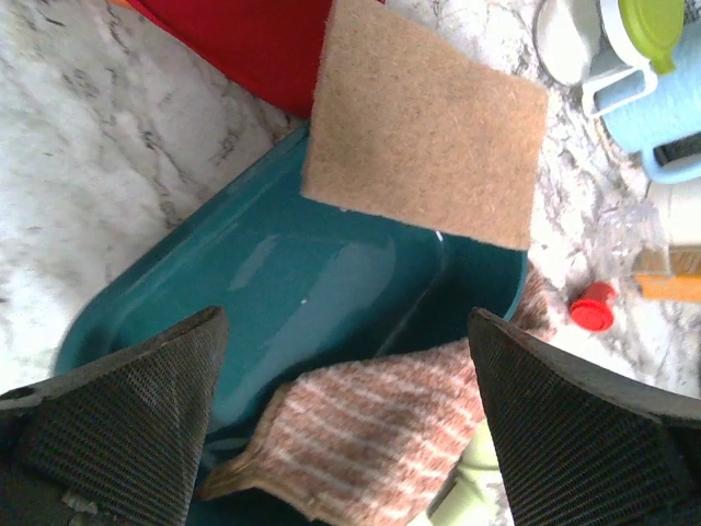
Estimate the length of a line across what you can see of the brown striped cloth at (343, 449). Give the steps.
Physical size ≈ 14.4 cm
Edges: (208, 476), (477, 424)
Apparent size = sqrt((477 - 208)^2 + (476 - 424)^2) = 274 px
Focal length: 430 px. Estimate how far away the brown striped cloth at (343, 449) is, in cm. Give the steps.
Depth = focal length * physical size / apparent size = 430 * 14.4 / 274 = 22.6 cm
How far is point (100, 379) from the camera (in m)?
0.084
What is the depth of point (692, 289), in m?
0.416
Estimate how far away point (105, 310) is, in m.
0.152
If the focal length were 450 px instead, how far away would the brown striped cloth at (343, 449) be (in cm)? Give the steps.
Depth = focal length * physical size / apparent size = 450 * 14.4 / 274 = 23.6 cm
